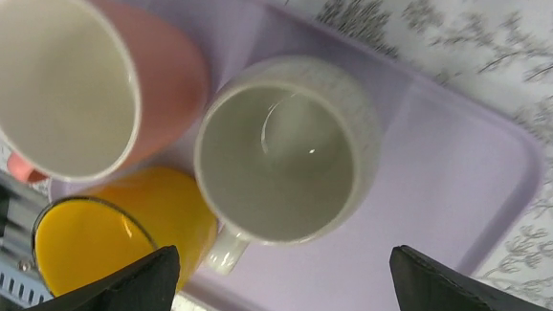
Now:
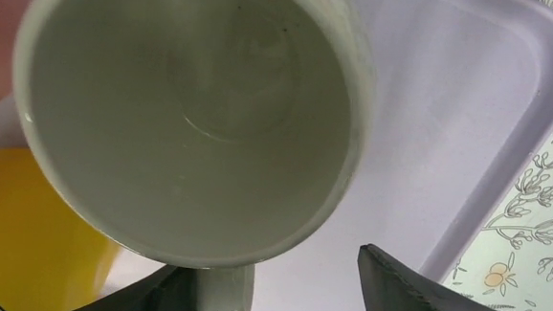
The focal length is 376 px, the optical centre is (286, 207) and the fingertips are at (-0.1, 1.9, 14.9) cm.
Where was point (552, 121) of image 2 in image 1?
[528, 202]
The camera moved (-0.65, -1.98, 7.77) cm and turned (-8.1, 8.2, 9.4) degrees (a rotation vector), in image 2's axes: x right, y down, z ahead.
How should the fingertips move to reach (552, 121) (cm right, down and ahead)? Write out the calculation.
Same point in image 1: (528, 202)
Lens distortion: small
Corrected for the turn = (528, 202) rotated by (8.1, -8.2, -9.4) degrees = (454, 118)
Parallax in x = 454 - 552 = -98 px
Pixels from centre = 454 - 286 = 168 px
Depth = (focal length * move right - pixels from centre * move ahead) / parallax = (376 * (-0.65) - 168 * 7.77) / (-98) = (-244.4 - 1305.36) / (-98) = -1549.76 / (-98) = 15.8 cm
Right of the camera = (x - centre x) * depth / focal length = (552 - 286) * 15.8 / 376 = 11.2 cm
Down from the camera = (y - centre y) * depth / focal length = (121 - 207) * 15.8 / 376 = -3.6 cm
From the fingertips = (right, down, depth) - fingertips = (11.2, -3.6, 15.8) - (-0.1, 1.9, 14.9) = (11.3, -5.5, 0.9) cm
Between the fingers? no
